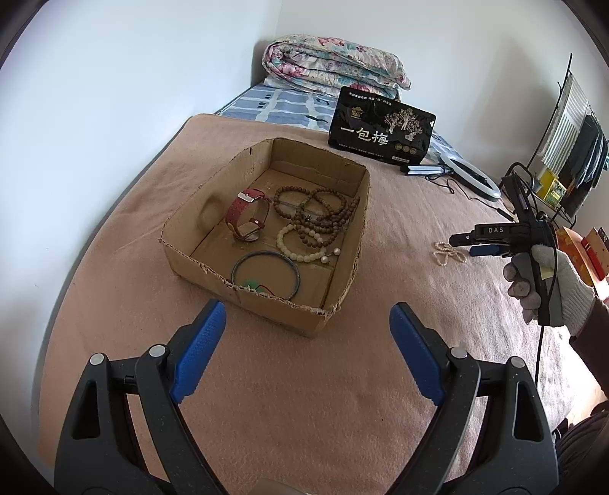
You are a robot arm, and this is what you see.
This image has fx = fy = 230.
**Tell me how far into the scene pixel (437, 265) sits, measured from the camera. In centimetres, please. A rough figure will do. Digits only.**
31

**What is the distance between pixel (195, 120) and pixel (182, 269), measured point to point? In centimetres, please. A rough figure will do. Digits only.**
44

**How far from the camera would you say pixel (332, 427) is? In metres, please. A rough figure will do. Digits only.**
0.16

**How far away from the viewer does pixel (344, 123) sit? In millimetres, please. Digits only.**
464

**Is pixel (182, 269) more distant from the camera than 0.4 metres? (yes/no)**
no

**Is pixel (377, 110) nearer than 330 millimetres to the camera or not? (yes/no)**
no

